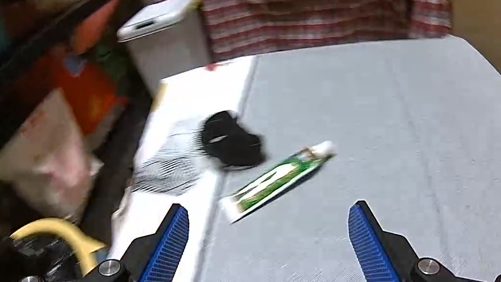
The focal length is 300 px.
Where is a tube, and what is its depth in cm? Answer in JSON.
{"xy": [280, 181], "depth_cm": 26.9}
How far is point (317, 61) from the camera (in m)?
0.423
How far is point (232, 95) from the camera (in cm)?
39.7
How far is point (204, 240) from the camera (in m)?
0.242
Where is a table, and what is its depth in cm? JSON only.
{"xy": [439, 157], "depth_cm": 25.6}
